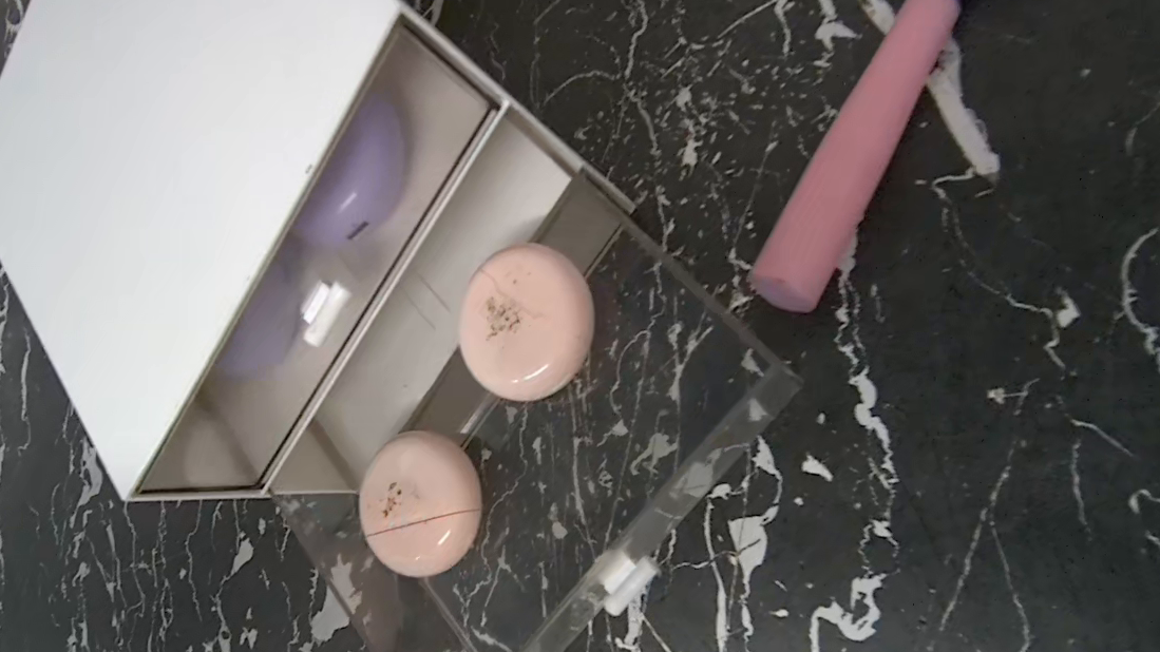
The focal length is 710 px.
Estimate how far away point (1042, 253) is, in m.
0.226
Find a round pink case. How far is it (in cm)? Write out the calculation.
Position in the image: (527, 310)
Opposite edges: (459, 322), (593, 322)
Span in pixels = 593 - 459 = 134 px
True span ~ 4.7 cm
Distance = focal length * true span / span in pixels = 710 * 4.7 / 134 = 24.9 cm
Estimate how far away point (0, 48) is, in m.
0.574
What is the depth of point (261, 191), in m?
0.190
